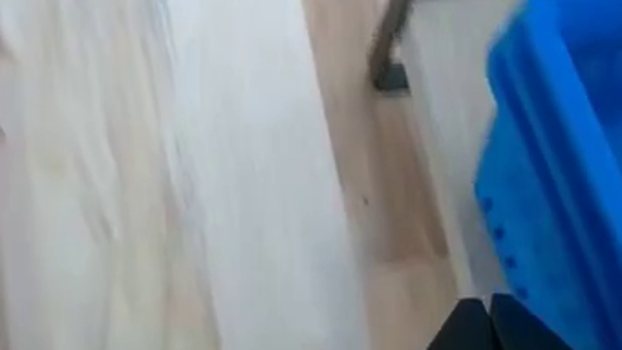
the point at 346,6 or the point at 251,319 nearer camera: point at 251,319
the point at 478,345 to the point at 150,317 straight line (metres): 0.124
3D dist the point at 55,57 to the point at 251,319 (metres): 0.102
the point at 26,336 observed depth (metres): 0.178
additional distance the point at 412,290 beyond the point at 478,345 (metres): 0.108
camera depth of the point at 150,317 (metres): 0.181
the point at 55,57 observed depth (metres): 0.204
